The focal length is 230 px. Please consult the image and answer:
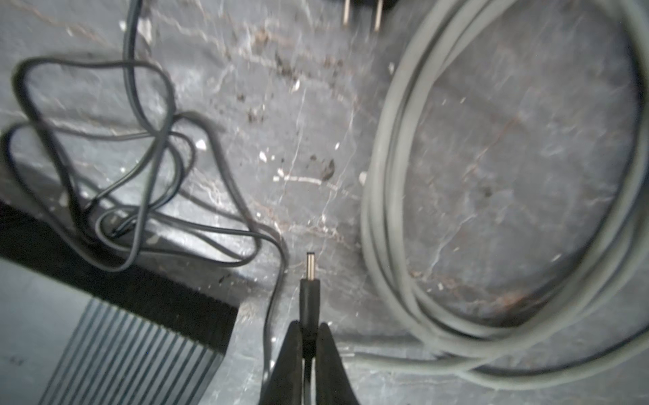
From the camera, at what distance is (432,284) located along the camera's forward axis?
13.1 cm

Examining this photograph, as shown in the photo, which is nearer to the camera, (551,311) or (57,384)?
(57,384)

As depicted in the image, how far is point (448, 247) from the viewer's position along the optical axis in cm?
12.8

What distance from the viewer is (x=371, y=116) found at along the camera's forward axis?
0.109 m

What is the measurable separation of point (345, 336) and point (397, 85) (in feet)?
0.397

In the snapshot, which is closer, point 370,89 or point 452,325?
point 370,89

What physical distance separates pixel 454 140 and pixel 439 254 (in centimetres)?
5.9

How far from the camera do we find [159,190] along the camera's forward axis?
3.95 inches

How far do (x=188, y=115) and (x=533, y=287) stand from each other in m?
0.214

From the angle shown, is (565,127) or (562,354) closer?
(565,127)

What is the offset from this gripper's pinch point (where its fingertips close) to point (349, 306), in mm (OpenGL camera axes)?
(22, -3, -30)

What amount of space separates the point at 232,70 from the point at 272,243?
75 mm

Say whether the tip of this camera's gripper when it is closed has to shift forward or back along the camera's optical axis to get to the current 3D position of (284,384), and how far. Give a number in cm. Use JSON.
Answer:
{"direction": "back", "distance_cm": 3.2}

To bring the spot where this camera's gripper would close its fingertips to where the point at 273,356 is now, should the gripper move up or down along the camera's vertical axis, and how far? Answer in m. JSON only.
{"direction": "down", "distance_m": 0.027}

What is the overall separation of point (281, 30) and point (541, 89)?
137 millimetres

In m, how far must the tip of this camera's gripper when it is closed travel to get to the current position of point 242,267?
0.042

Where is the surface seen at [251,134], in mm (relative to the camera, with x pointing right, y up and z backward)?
(-27, 29, -102)

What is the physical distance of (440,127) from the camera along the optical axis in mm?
115

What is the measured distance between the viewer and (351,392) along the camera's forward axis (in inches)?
2.35

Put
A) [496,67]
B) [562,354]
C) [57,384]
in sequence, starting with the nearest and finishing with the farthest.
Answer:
[57,384]
[496,67]
[562,354]

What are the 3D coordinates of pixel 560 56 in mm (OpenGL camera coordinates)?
(130, 72, -119)

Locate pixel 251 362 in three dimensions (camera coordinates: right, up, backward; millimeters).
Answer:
(-31, -80, -121)

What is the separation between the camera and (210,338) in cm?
9.2

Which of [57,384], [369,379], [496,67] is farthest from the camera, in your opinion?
[369,379]

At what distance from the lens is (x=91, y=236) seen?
0.099 metres

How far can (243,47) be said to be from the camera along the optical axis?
3.78 inches

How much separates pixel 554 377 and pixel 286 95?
0.244m
